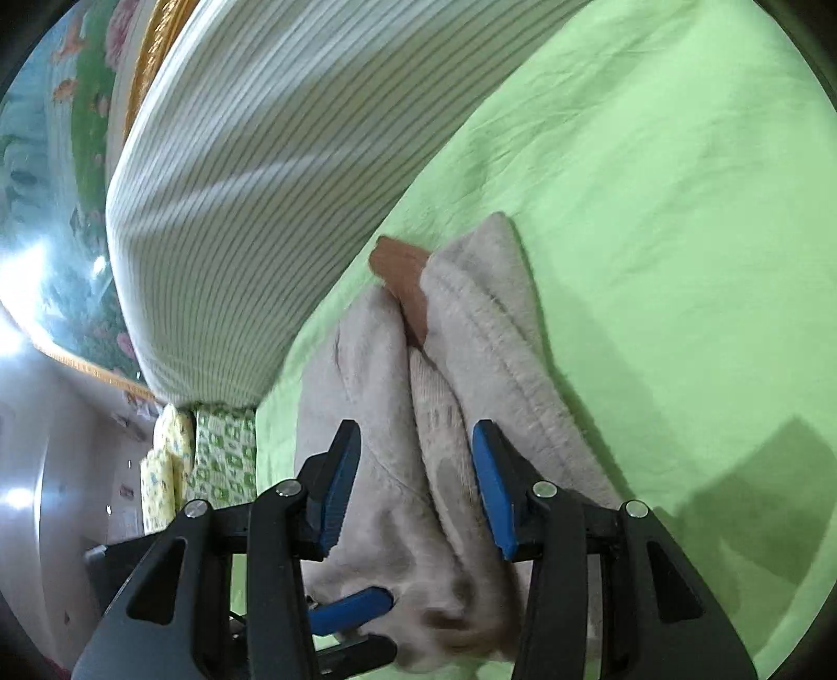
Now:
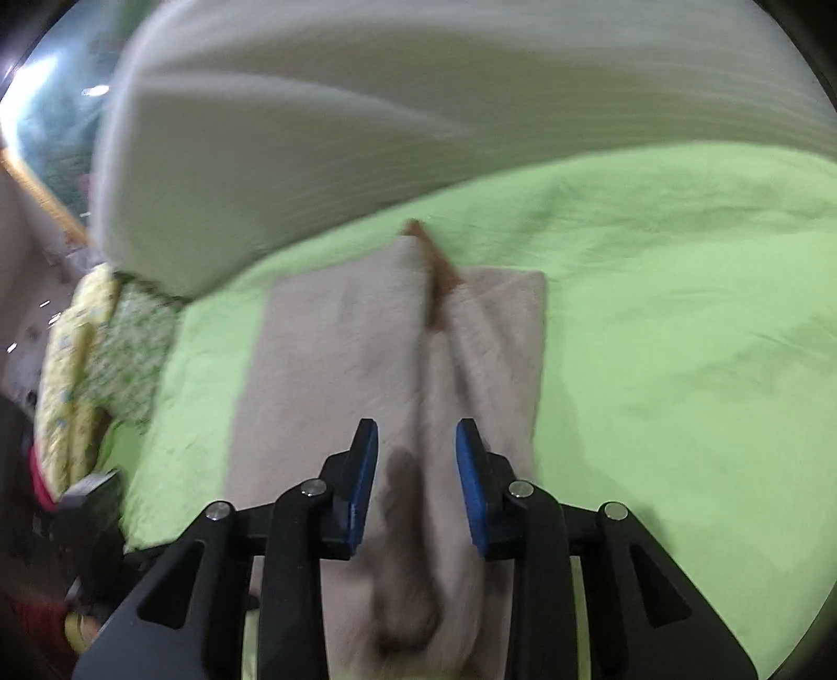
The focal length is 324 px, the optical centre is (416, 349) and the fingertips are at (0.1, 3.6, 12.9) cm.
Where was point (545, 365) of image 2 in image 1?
[539, 286]
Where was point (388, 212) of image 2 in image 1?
[369, 241]
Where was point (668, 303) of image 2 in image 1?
[619, 167]
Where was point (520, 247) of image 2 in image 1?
[478, 204]
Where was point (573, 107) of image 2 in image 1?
[450, 72]
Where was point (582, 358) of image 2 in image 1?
[573, 256]
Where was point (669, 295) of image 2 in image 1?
[616, 160]
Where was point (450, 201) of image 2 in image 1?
[405, 202]
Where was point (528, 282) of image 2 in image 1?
[488, 225]
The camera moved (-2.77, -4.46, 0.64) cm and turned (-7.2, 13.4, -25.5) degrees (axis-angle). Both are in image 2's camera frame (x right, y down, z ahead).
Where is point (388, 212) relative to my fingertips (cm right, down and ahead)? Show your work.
In image 1: (369, 241)
Lens distortion: small
Corrected for the turn = (369, 241) rotated by (7.2, -13.4, 25.5) degrees = (353, 160)
Parallax in y = 160 - 212 = -52 px
Pixels from centre = 160 - 349 = -189 px
Depth = (focal length * move down - pixels from centre * move ahead) / parallax = (324 * (-4.46) - (-189) * 0.64) / (-52) = (-1445.04 - (-120.96)) / (-52) = -1324.08 / (-52) = 25.5 cm
Right of the camera: about -2.4 cm
Down from the camera: about -11.6 cm
From the fingertips = (right, down, depth) - fingertips = (-2.4, -11.6, 25.5) - (0.1, 3.6, 12.9) = (-2.5, -15.2, 12.6) cm
Between the fingers? no
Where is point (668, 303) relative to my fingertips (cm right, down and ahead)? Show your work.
In image 1: (619, 167)
Lens distortion: too large to triangulate
Estimated depth: about 15.4 cm
Right of the camera: about 15.5 cm
Down from the camera: about -2.9 cm
From the fingertips = (right, down, depth) - fingertips = (15.5, -2.9, 15.4) - (0.1, 3.6, 12.9) = (15.4, -6.5, 2.5) cm
Between the fingers? no
